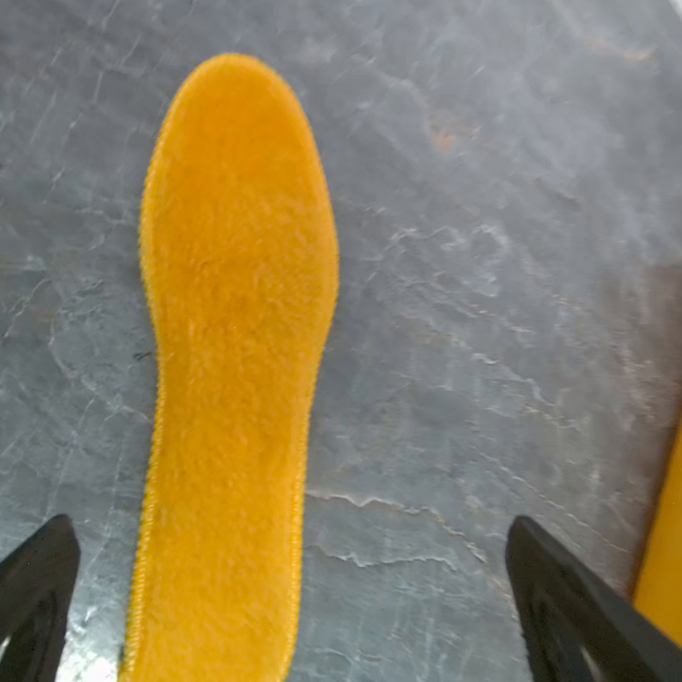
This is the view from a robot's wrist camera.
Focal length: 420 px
Next target the fuzzy orange-yellow insole: what gripper-frame move gets the fingertips there? I need it in millimeters. -> 22 mm left; 40 mm up; 94 mm forward
